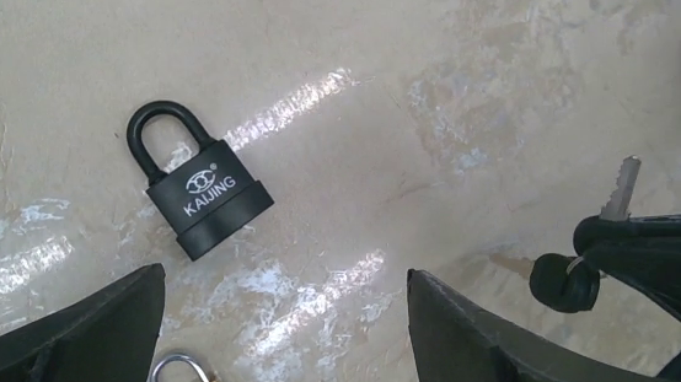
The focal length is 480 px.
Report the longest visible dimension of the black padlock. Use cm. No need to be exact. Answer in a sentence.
It measures roughly 9 cm.
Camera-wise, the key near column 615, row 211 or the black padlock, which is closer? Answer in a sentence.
The closer one is the key.
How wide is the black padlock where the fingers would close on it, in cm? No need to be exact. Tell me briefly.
5 cm wide.
